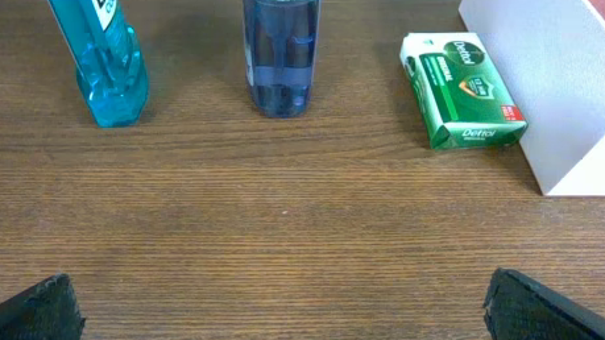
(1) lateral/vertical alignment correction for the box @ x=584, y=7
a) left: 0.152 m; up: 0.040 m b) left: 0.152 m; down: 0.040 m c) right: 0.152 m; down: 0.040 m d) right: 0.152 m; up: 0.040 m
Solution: d) right: 0.152 m; up: 0.040 m
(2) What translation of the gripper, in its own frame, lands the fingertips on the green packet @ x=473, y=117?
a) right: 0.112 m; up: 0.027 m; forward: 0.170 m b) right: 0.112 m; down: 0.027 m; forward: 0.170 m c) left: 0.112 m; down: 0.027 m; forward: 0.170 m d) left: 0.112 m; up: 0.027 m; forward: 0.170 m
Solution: b) right: 0.112 m; down: 0.027 m; forward: 0.170 m
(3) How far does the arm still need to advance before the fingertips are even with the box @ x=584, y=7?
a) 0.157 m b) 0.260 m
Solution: a) 0.157 m
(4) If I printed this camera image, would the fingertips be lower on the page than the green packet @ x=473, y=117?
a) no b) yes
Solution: b) yes
